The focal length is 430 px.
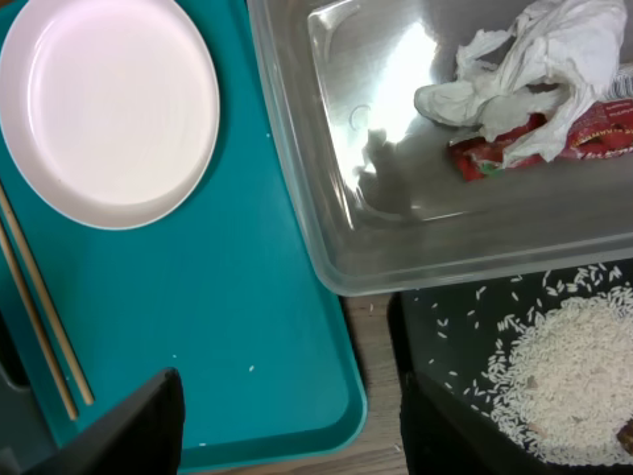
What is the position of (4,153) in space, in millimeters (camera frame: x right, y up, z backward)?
(-269, 72, -350)

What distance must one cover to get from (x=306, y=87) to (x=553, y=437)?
0.311 metres

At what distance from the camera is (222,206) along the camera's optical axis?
1.083 feet

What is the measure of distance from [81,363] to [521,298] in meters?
0.377

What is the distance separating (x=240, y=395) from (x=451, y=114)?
0.276m

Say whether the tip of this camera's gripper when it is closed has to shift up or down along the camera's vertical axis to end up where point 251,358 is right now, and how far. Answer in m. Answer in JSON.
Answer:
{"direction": "down", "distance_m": 0.066}

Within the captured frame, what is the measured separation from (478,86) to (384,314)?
170 millimetres

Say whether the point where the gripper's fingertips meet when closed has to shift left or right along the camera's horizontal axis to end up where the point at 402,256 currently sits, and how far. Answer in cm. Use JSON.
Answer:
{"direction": "right", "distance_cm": 5.7}

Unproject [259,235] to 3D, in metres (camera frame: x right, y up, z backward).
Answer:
(-0.045, 0.002, -0.331)

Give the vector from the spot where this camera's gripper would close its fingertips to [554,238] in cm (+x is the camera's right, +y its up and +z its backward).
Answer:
(12.6, 3.4, -12.8)

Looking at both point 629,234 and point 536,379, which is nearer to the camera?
point 629,234

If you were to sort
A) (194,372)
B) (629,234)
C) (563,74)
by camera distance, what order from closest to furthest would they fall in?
1. (629,234)
2. (563,74)
3. (194,372)

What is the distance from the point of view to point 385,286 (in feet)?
0.728

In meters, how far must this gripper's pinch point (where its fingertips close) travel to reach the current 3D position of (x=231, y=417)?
0.311

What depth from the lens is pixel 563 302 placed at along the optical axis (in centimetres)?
30.3

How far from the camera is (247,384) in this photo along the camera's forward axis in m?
0.362

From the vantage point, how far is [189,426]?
38.1 centimetres

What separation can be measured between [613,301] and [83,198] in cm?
39.8

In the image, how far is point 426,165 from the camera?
29.7 centimetres

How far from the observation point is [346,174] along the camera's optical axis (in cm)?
30.7

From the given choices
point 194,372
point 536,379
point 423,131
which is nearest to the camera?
point 423,131

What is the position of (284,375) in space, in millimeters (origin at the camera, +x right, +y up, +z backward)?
(-27, -114, -354)

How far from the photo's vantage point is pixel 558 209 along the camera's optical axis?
28.7 cm

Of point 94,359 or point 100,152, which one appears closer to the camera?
point 100,152

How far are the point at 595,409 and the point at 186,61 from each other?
38.5cm

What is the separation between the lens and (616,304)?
0.979 feet

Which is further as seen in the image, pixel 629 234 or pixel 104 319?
pixel 104 319
